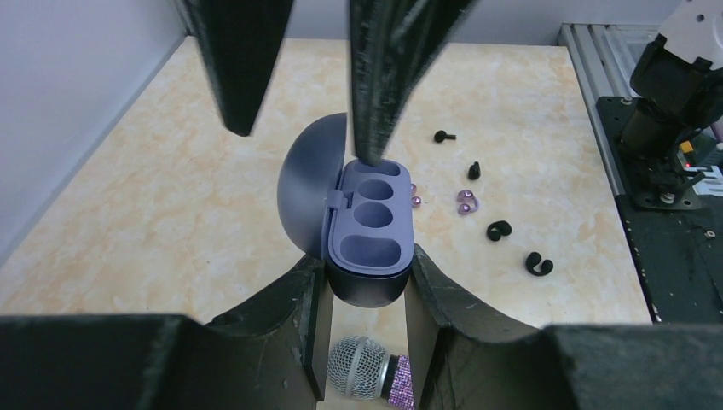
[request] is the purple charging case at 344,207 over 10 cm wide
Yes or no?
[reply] No.
